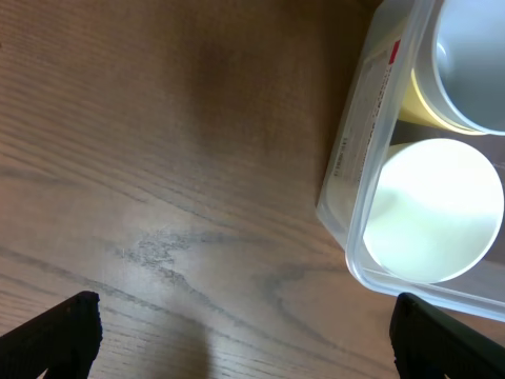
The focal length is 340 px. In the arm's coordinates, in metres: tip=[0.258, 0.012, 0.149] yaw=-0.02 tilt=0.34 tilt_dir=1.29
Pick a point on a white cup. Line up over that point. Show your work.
White cup: at (436, 214)
Going straight down, the gripper lands at: (220, 207)
Gap right in the image: about 0.122 m
Gap up in the image: about 0.008 m (as if seen from straight overhead; perspective puts the point's pixel below the landing spot)
Image right, in the arm's axes = (cos(yaw), sin(yaw)) = (cos(-0.02), sin(-0.02)) = (1.000, -0.020)
Image up, in the arm's axes = (-sin(yaw), cos(yaw)) = (0.020, 1.000)
Move = gap right * image right + gap up * image up = 0.122 * (1.000, -0.020) + 0.008 * (0.020, 1.000) = (0.122, 0.006) m
New position = tip + move = (0.258, 0.012) + (0.122, 0.006) = (0.380, 0.018) m
Distance to move = sqrt(0.122^2 + 0.006^2) = 0.122 m
Lined up before moving (within 0.02 m)? 0.122 >= 0.02, so no
